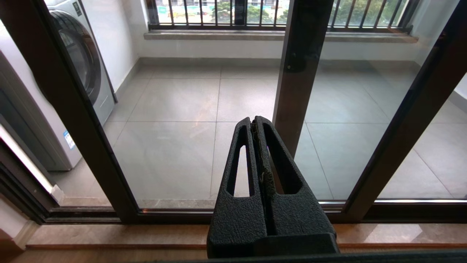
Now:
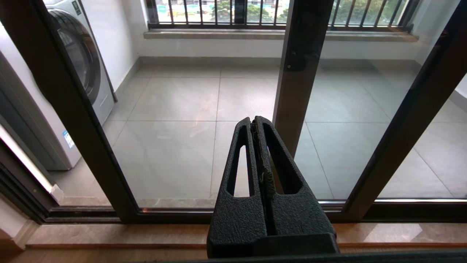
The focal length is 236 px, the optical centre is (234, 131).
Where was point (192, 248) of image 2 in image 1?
[193, 248]
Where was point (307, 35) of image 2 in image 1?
[307, 36]
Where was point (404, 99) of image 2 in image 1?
[403, 100]
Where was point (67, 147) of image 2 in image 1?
[67, 147]
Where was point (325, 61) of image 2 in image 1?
[325, 62]
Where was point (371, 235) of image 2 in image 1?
[372, 236]
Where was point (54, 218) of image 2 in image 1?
[54, 219]
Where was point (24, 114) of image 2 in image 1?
[25, 114]
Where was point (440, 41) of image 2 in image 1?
[439, 42]
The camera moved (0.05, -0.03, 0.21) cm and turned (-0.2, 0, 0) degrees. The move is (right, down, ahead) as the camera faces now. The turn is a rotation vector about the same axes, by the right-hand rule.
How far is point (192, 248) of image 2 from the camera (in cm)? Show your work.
In image 1: (193, 248)
Lens distortion: small
With the camera's turn undone = (193, 248) rotated by (0.2, 0, 0) degrees = (193, 247)
Parallax in x = 193 - 192 = 1 px, too small to triangulate
Depth ≈ 97.6 cm
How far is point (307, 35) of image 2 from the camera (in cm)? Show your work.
In image 1: (307, 36)
Lens distortion: small
With the camera's turn undone = (307, 36) rotated by (0.2, 0, 0) degrees = (307, 35)
Parallax in x = 307 - 307 = 0 px, too small to triangulate
Depth ≈ 46.4 cm
